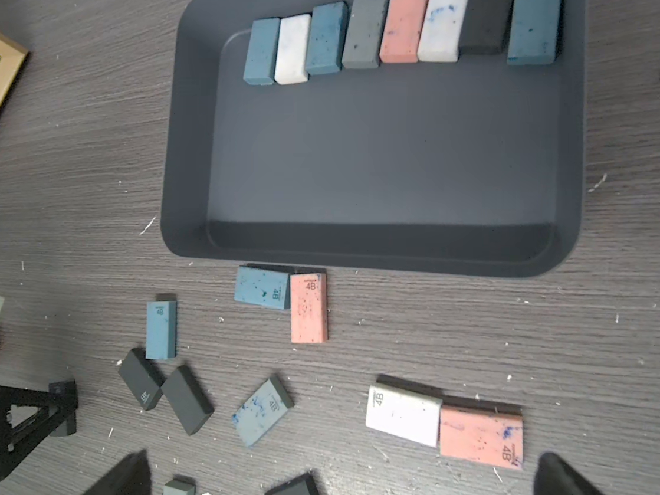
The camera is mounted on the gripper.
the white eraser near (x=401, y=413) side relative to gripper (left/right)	right
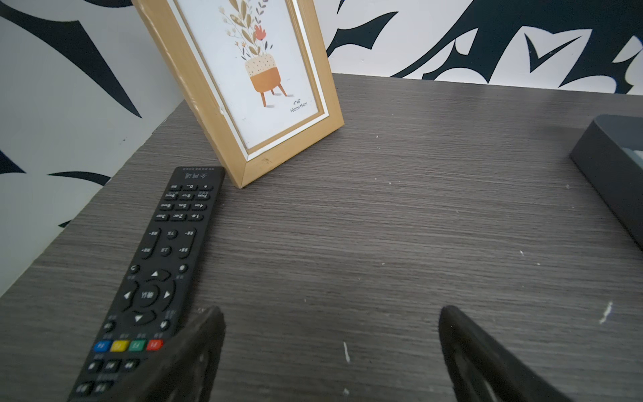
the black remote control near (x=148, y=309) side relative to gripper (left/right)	left
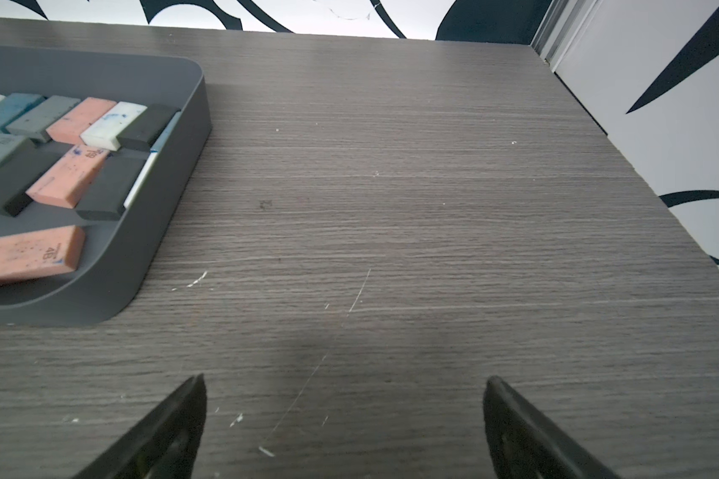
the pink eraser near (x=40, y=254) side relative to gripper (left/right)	left
